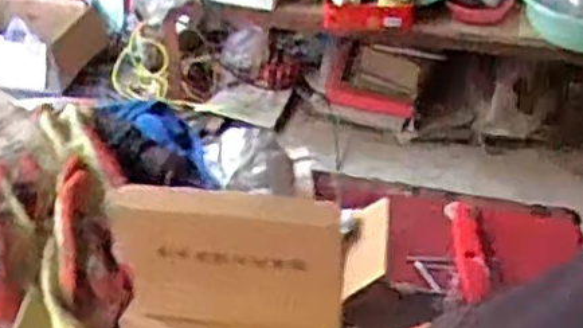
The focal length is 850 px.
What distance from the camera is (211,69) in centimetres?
284.6

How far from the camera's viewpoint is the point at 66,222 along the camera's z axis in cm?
80.4

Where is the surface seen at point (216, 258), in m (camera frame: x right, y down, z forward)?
(-0.064, 0.081, 0.727)

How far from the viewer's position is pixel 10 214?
32.48 inches

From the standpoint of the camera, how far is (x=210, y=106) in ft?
9.392

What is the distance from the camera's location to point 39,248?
0.819m

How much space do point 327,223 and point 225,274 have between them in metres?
0.117

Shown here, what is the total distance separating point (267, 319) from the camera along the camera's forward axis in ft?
2.520

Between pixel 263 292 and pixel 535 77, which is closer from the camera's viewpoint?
pixel 263 292

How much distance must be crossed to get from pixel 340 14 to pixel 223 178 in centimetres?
191.5

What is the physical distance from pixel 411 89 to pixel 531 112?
0.399 m

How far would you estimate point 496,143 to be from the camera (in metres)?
2.558

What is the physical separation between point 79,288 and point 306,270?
227 mm

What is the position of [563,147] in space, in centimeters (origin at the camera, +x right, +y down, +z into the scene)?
(81.5, -5.0, 254.9)

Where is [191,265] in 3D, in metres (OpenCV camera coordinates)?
(-0.087, 0.088, 0.738)

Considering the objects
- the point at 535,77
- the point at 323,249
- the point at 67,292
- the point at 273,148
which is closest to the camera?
the point at 323,249

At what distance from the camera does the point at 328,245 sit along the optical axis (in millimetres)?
694

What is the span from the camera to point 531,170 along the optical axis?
2.554 m

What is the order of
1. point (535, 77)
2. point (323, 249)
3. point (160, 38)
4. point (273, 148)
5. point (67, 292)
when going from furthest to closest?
point (160, 38) → point (535, 77) → point (273, 148) → point (67, 292) → point (323, 249)

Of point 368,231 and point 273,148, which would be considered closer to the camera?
point 368,231

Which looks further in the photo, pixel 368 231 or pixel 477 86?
pixel 477 86

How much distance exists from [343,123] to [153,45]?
71.0 cm

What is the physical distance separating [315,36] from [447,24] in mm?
532
